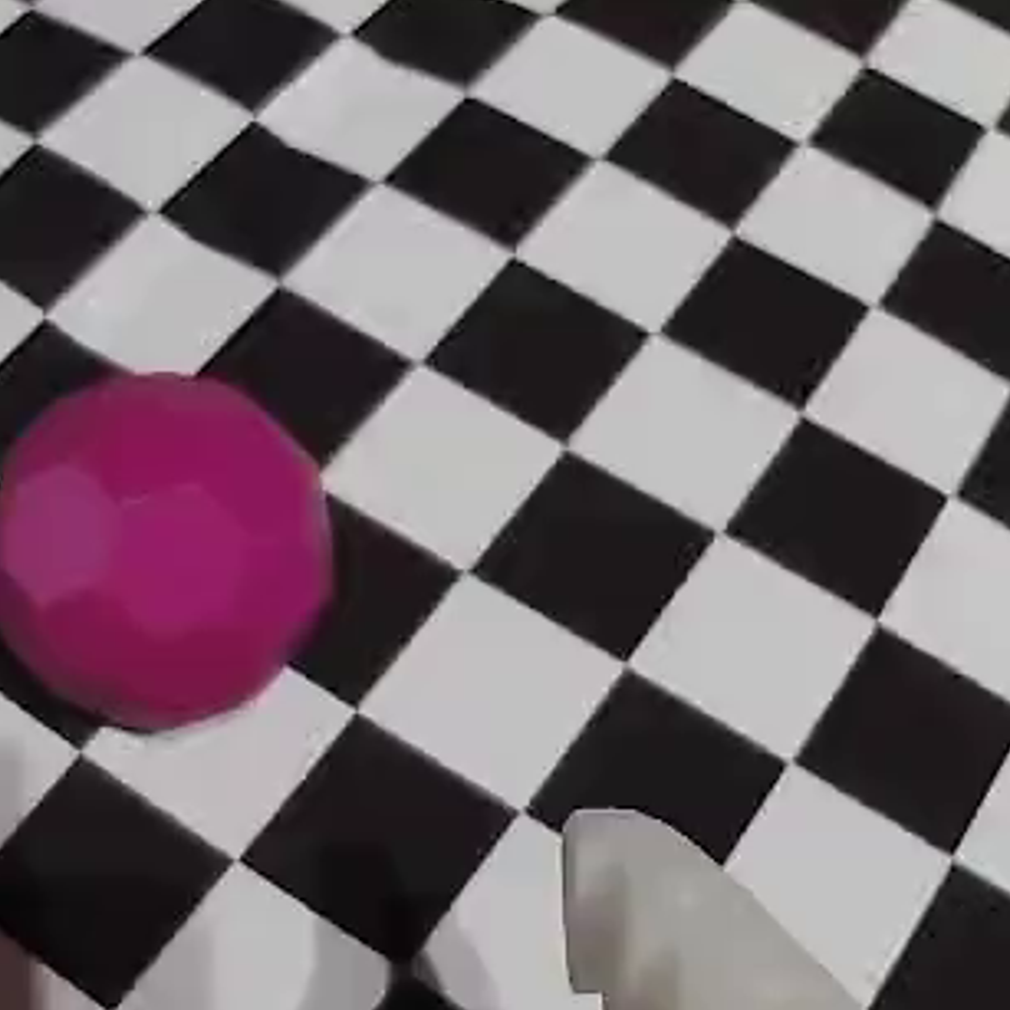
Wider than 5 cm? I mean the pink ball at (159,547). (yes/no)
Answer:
no
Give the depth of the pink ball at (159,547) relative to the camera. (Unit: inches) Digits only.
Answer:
6.4
